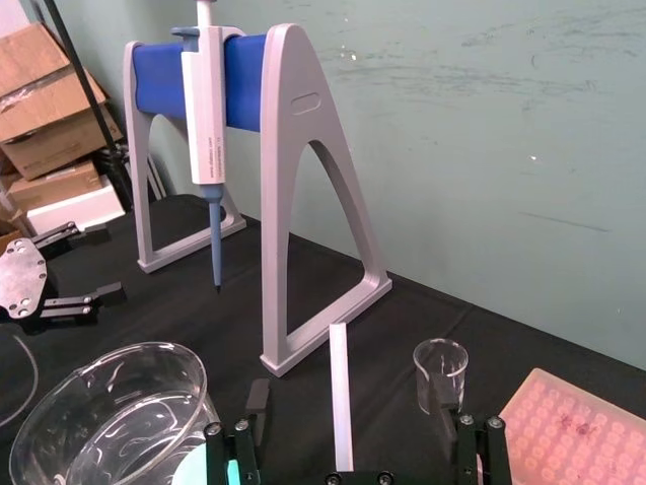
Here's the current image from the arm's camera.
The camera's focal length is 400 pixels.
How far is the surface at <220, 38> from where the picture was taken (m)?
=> 0.306 m
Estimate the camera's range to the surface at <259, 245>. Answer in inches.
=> 22.6 in
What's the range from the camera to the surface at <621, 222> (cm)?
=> 51.1 cm
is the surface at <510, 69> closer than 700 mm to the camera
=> Yes
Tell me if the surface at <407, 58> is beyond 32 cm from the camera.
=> Yes
